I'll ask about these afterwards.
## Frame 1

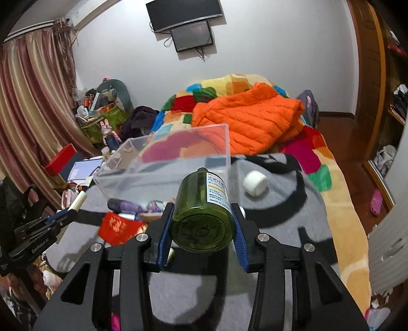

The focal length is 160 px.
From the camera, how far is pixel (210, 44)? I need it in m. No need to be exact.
Approximately 1.2 meters.
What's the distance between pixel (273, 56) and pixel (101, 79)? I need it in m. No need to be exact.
They're about 2.1 meters apart.
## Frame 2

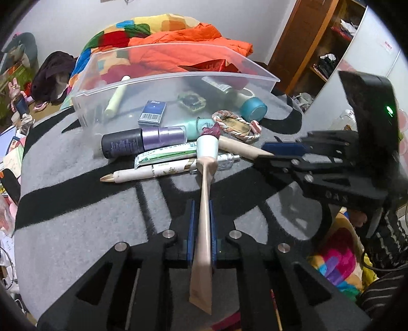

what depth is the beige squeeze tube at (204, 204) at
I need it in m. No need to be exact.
It's 0.1 meters away.
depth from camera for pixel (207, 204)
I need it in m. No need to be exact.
0.1 meters from the camera.
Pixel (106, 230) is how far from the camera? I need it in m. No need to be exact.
I'd estimate 0.1 meters.
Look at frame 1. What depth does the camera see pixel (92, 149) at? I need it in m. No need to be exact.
Close to 1.7 meters.
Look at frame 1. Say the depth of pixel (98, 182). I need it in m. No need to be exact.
I'd say 0.3 meters.
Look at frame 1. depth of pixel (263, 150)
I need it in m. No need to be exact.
The camera is 0.5 meters from pixel (263, 150).
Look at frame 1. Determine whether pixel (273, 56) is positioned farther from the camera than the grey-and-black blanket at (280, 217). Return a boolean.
True
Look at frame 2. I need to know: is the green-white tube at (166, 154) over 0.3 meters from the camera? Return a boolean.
False
